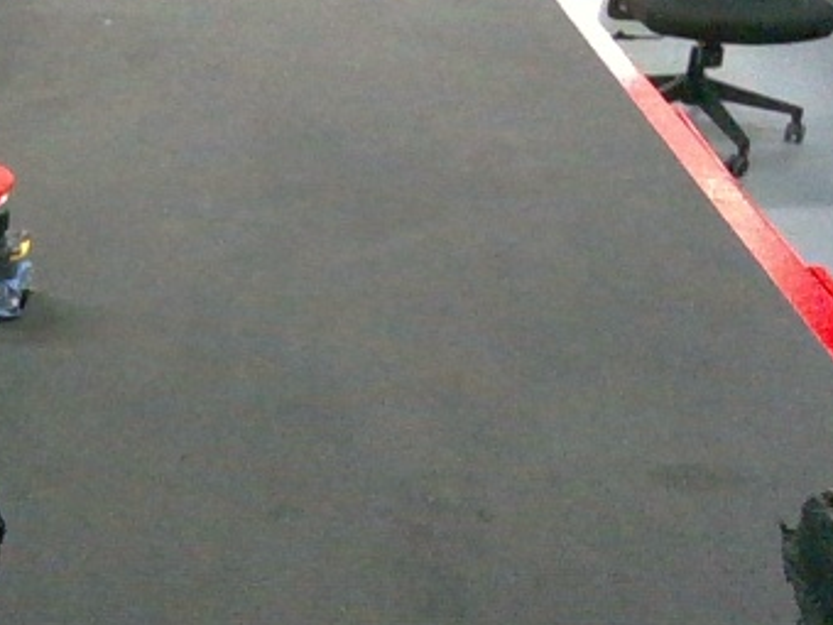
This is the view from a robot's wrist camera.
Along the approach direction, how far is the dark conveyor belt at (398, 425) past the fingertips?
29.2 cm
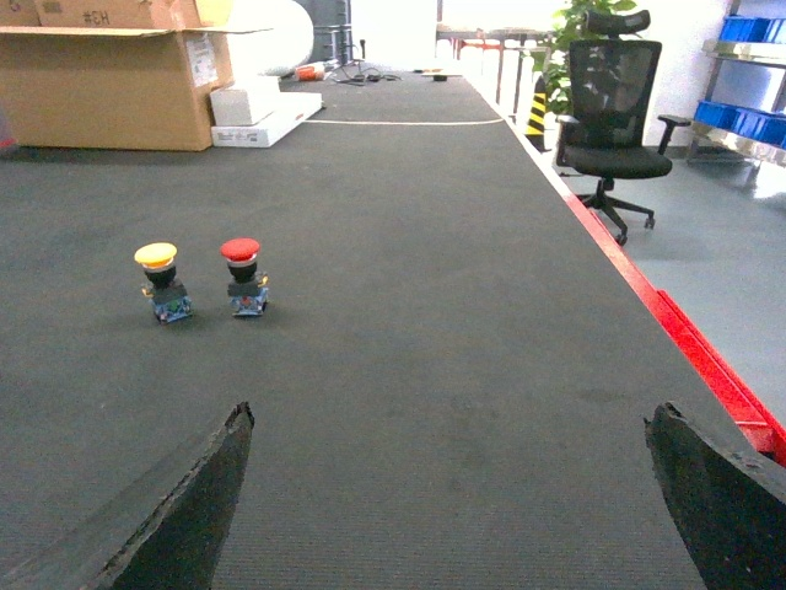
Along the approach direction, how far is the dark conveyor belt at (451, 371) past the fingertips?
28.9 cm
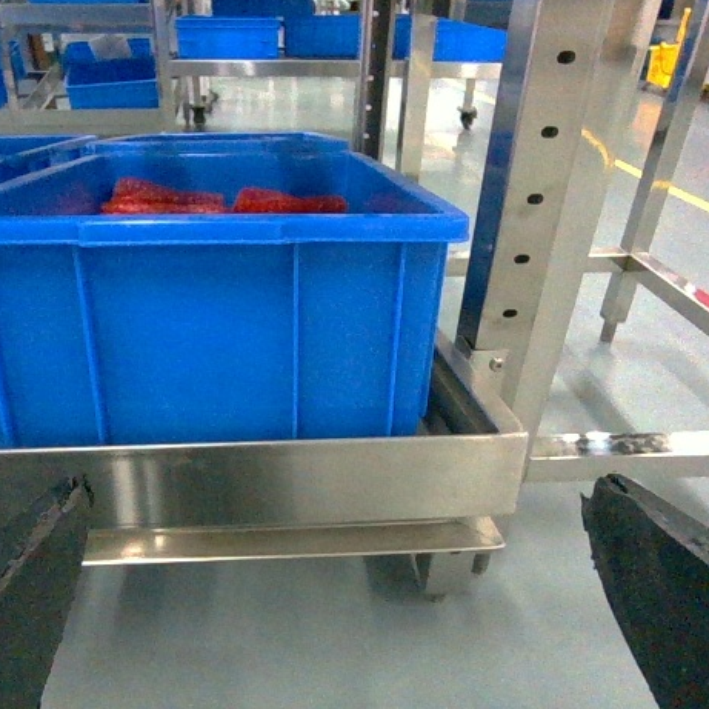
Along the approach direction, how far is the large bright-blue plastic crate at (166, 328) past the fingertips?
27.4 cm
